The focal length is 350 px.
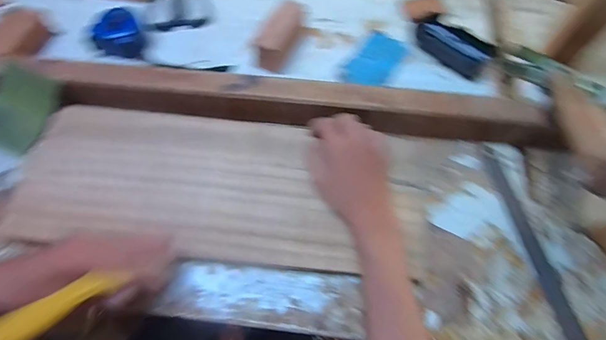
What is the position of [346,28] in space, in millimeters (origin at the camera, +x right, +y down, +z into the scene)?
(61, -201, 516)

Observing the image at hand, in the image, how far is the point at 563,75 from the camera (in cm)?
45.0

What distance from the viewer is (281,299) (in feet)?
1.123

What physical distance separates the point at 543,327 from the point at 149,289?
374 mm

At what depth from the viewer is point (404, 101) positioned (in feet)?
1.306

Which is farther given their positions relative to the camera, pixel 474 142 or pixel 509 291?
pixel 474 142

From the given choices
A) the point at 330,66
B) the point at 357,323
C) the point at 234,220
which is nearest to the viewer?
the point at 357,323

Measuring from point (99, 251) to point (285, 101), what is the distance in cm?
24.0

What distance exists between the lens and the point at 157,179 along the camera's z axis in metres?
0.384

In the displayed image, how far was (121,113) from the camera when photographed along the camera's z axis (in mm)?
422

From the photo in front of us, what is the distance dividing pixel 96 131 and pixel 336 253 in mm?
309

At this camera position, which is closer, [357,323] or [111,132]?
[357,323]

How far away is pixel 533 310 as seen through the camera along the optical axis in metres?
0.338

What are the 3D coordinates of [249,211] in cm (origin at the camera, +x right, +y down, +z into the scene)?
(-5.7, 4.4, 37.2)

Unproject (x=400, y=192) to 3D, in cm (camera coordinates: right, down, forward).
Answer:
(10.3, 2.4, 37.6)

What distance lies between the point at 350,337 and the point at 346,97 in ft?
0.815

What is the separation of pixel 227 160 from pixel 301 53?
0.616ft

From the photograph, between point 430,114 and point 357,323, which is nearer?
point 357,323

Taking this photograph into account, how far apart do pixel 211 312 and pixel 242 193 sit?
123 millimetres

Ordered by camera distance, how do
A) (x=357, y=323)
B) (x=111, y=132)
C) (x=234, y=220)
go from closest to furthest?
(x=357, y=323), (x=234, y=220), (x=111, y=132)

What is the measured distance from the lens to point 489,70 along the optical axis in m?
0.477

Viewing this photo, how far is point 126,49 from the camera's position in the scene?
489mm

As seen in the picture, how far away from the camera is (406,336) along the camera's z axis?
309 mm
